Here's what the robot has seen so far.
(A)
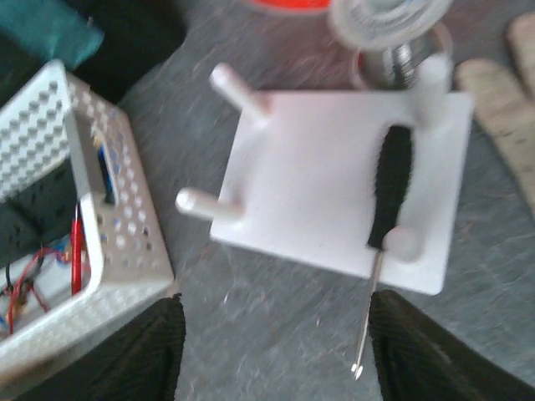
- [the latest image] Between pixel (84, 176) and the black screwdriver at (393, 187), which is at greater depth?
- That's pixel (84, 176).
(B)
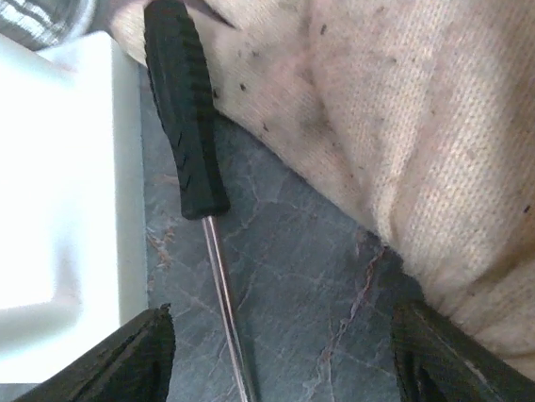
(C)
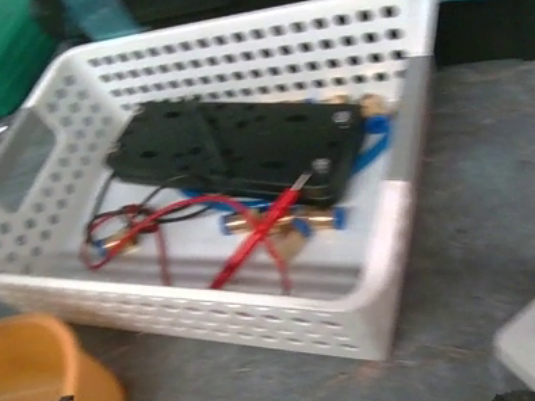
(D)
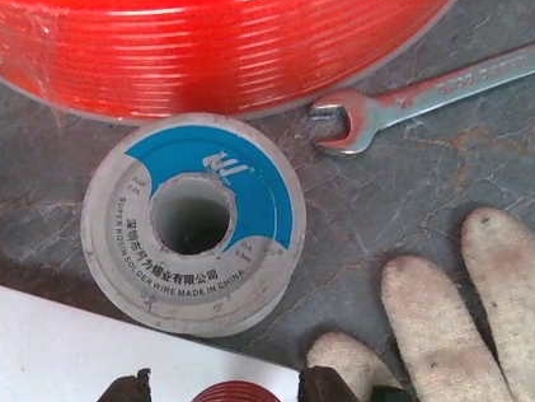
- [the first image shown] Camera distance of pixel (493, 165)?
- 18.8 centimeters or so.
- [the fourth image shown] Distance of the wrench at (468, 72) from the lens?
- 21.9 centimeters from the camera.
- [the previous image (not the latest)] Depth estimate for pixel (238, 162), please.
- Depth: 35.5 centimeters.
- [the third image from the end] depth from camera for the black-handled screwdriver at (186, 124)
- Roughly 11.2 centimeters.
